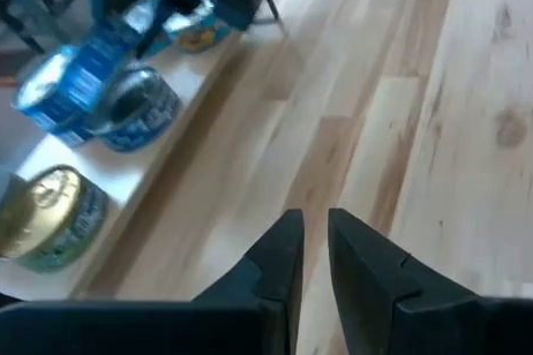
Question: Getting the blue tin @ [40, 100] to the silver-lidded tin @ [135, 118] means moving it which way on screen, right or left?
1) right
2) left
Answer: 1) right

Question: Taking the gold-lidded tin @ [53, 217] as the fixed target, in which direction, right or left, must the silver-lidded tin @ [135, 118] travel within the frame?
1) right
2) left
Answer: 2) left

Question: Toward the blue tin @ [40, 100] in the image: is the gold-lidded tin @ [53, 217] moved up or down?
1) up
2) down
Answer: 1) up

